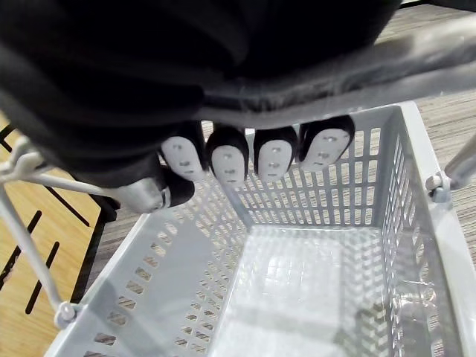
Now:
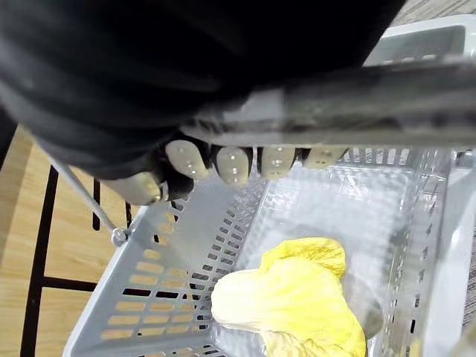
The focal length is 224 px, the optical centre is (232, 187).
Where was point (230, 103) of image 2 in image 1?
moved
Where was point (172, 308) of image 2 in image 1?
out of view
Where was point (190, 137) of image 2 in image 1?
on the gripper
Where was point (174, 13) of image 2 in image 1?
on the gripper
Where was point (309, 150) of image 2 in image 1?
on the gripper
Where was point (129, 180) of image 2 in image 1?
on the gripper
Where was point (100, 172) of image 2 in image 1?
on the gripper
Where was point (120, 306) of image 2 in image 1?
out of view
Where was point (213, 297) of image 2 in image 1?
out of view
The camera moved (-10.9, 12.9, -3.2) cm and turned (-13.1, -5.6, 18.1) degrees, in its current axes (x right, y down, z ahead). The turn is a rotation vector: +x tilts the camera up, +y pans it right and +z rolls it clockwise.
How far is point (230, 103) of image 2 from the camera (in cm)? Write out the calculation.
Match in image 1: it moved, so can't triangulate
Depth ≈ 6.3 cm
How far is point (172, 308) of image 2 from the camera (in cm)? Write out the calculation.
Match in image 1: out of view, so can't triangulate
Depth ≈ 27.1 cm
